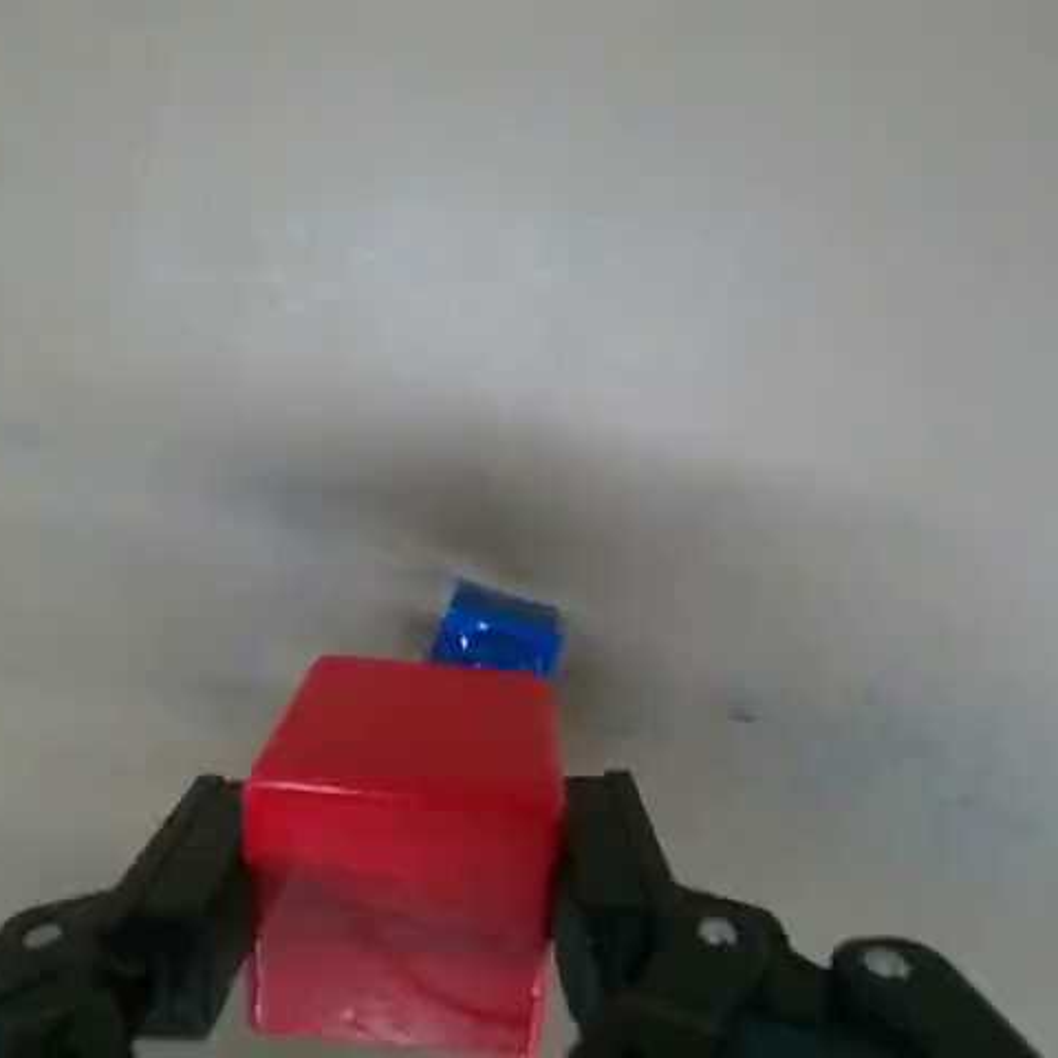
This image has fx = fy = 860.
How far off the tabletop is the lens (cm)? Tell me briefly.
It's 24.9cm up.

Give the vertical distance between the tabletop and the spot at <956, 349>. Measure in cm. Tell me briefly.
It's 0.0cm up.

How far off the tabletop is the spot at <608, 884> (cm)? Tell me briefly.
Its height is 14.8cm.

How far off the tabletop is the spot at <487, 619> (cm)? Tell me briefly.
Its height is 2.9cm.

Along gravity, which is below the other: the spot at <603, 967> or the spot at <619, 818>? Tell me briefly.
The spot at <619, 818> is lower.

